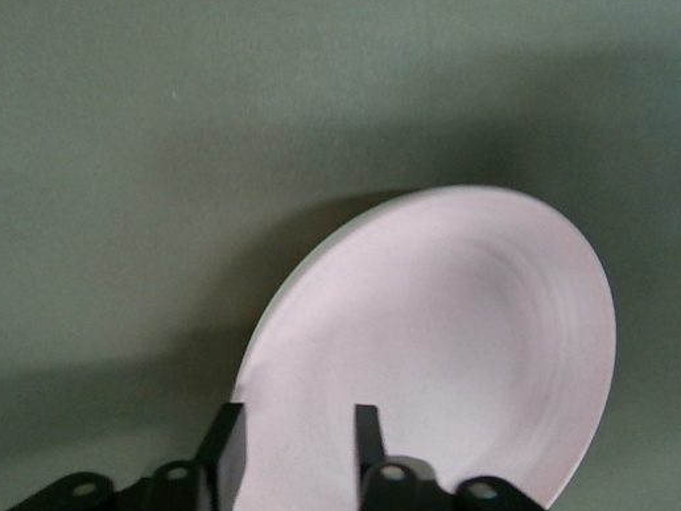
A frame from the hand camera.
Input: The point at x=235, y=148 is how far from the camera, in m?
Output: 0.191
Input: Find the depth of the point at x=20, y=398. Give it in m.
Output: 0.182
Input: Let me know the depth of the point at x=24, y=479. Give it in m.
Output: 0.190
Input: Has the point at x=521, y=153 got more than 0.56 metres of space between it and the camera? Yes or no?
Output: no
